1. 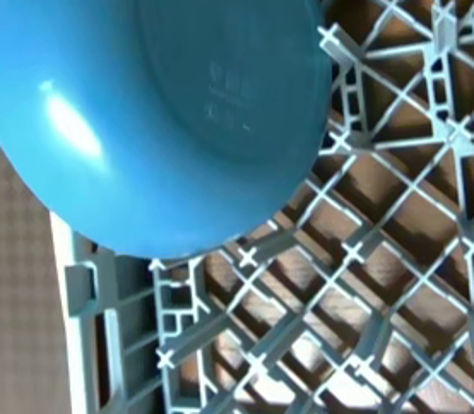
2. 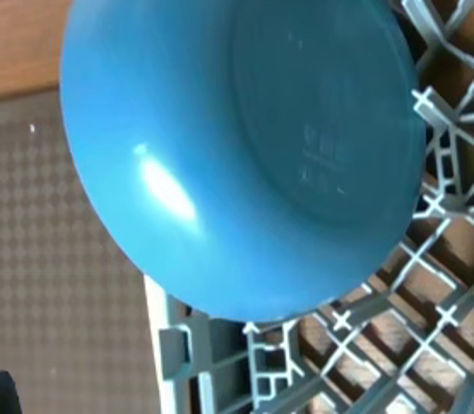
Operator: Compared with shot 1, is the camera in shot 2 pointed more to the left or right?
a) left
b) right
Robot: a
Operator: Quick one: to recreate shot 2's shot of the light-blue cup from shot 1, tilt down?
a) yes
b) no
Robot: b
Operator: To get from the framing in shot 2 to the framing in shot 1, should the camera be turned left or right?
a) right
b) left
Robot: a
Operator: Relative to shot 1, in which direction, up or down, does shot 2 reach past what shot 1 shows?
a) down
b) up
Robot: b
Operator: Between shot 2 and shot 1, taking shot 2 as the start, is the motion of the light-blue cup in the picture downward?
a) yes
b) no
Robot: b
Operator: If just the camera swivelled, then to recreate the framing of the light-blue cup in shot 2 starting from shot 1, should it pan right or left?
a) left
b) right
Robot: a
